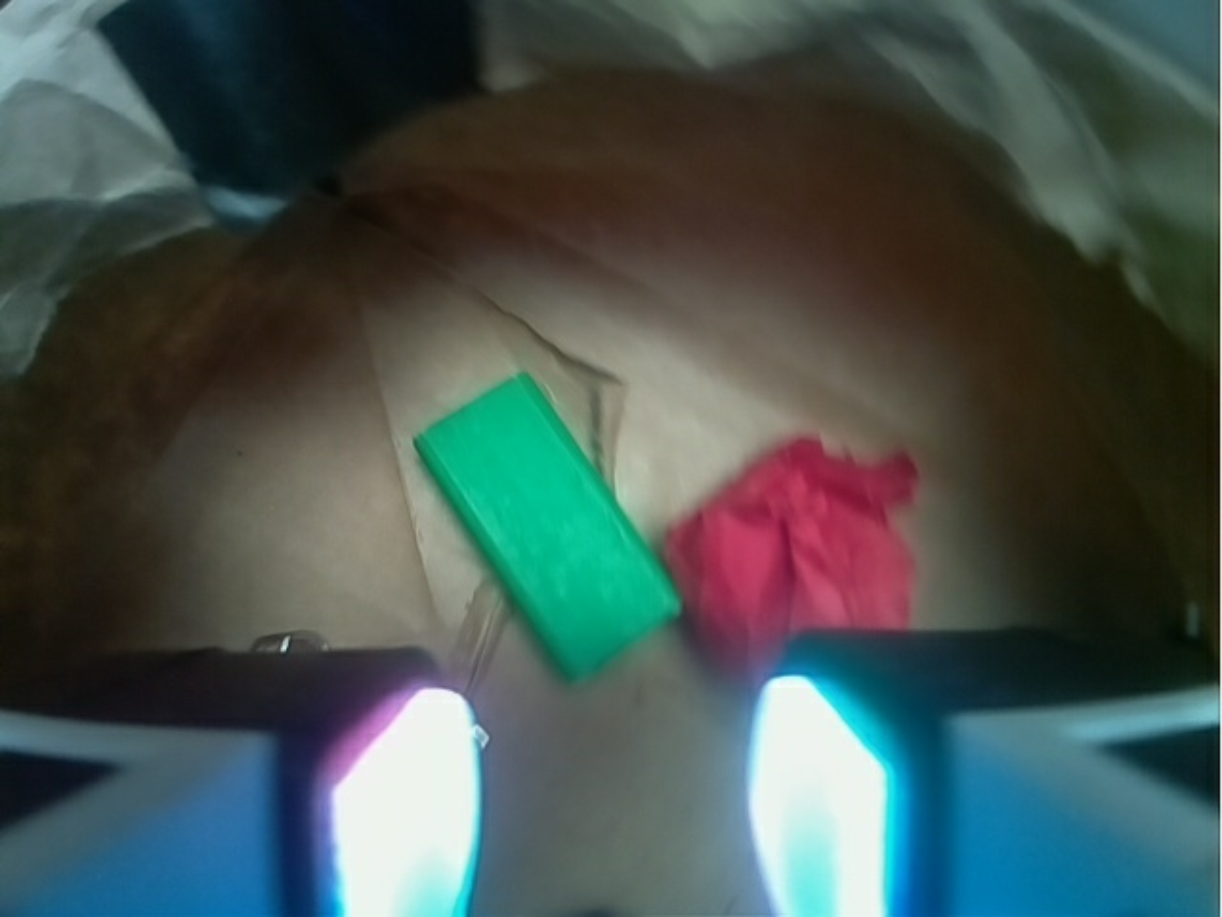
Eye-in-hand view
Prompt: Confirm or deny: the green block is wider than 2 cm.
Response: Yes

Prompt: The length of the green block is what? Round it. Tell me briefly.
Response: 6 cm end to end.

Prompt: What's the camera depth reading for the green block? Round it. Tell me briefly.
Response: Estimated at 14 cm.

